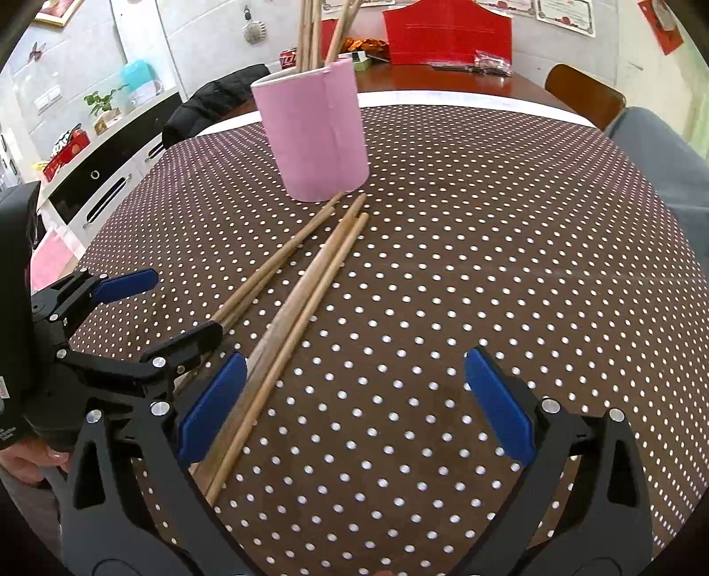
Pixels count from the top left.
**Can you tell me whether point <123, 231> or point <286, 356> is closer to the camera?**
point <286, 356>

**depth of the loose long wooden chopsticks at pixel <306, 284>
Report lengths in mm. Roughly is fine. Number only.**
165

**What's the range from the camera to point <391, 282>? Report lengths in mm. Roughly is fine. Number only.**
161

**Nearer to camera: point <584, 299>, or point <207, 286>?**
point <584, 299>

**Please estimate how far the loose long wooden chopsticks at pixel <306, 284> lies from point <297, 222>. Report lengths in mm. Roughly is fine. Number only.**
68

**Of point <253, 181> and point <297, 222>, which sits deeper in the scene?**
point <253, 181>

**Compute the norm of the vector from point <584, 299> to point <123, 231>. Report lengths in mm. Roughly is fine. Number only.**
492

